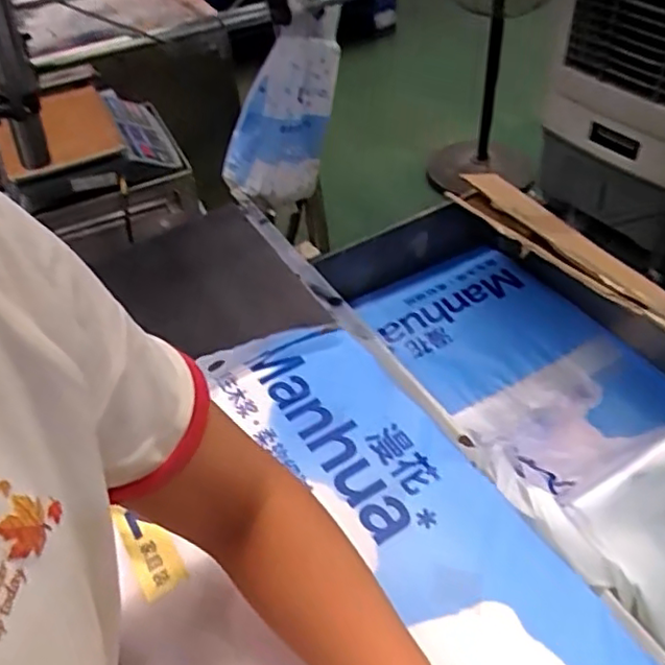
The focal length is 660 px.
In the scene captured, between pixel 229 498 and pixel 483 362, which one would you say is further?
pixel 483 362

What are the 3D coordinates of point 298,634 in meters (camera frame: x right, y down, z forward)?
(-0.022, 0.191, 0.419)

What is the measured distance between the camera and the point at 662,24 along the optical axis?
78.93 inches

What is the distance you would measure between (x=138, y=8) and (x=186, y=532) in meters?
1.883

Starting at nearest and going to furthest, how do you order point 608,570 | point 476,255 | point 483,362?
point 608,570 < point 483,362 < point 476,255

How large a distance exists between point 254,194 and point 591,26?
1.763 metres

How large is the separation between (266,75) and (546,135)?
1.713 meters

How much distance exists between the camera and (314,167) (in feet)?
3.686

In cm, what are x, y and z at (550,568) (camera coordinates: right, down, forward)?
(16.4, 17.7, 49.9)

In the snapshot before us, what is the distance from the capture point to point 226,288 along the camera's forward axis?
3.092 feet

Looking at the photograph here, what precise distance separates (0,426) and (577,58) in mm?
2452

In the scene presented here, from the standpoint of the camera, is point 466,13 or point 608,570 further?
point 466,13

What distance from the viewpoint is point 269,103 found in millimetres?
990

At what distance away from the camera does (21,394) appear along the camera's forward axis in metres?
0.269

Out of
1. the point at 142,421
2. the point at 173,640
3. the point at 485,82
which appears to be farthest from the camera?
the point at 485,82

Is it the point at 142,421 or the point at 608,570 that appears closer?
the point at 142,421

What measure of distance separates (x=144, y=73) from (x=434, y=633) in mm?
1609

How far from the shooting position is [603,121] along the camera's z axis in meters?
2.104

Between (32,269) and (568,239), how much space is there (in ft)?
2.716

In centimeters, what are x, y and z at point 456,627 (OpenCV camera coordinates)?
(8.7, 20.8, 46.7)

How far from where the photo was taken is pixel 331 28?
1.018 meters

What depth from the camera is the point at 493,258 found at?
111.3cm

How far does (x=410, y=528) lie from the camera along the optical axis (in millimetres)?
524
